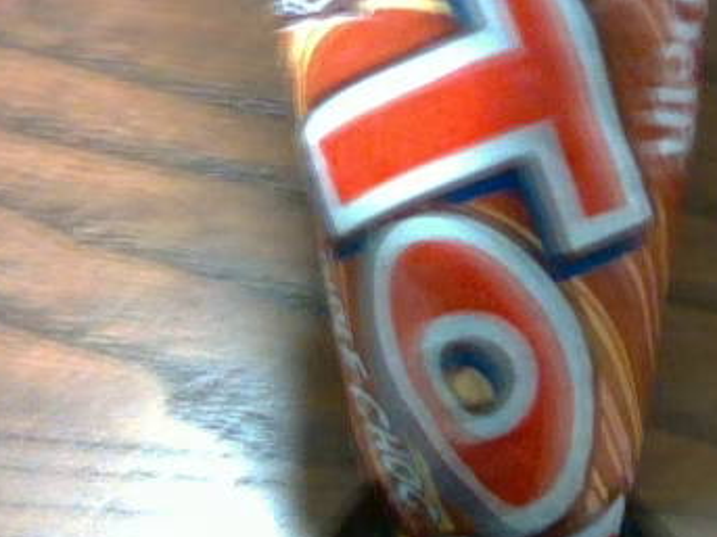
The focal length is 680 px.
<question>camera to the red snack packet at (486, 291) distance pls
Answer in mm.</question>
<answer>66 millimeters</answer>
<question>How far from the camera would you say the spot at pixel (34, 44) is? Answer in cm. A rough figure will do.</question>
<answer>10 centimeters</answer>
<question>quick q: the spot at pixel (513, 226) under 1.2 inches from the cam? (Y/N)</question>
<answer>N</answer>
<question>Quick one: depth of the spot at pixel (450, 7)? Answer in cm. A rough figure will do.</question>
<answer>6 centimeters</answer>
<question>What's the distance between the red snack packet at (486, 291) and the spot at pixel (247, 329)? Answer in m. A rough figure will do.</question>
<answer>0.04 meters</answer>
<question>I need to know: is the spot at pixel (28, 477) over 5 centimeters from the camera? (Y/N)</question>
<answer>Y</answer>
